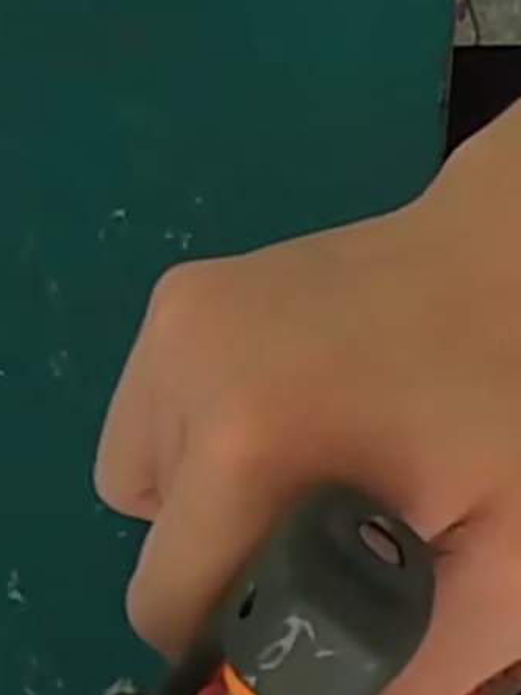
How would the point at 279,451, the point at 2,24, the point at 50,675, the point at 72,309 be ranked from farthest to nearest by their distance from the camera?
the point at 2,24 → the point at 72,309 → the point at 50,675 → the point at 279,451

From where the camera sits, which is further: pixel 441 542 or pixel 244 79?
pixel 244 79

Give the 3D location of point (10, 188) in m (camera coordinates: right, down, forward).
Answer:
(-0.070, -0.044, 0.295)

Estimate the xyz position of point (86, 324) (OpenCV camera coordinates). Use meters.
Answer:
(-0.044, -0.006, 0.274)

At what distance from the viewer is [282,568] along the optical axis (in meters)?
0.144

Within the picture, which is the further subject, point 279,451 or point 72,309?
point 72,309

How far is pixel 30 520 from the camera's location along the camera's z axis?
0.259 m

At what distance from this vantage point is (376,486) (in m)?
0.173

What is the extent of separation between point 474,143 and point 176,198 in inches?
3.48

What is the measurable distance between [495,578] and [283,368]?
0.156ft

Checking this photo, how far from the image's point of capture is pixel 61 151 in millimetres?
296

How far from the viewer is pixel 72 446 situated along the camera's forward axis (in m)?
0.264

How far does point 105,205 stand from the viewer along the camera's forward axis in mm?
287

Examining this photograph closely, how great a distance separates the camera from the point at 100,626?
249 mm

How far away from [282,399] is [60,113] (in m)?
0.162

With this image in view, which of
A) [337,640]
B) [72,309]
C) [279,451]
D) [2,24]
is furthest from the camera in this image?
[2,24]

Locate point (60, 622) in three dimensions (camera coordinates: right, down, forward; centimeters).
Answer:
(-4.5, 6.1, 25.0)

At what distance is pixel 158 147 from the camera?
0.295m

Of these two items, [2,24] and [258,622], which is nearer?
[258,622]

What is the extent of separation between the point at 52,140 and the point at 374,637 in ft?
0.652

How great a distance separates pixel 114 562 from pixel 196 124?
0.121 meters

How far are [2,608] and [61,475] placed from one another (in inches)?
1.25

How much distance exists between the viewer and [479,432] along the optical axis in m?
0.175
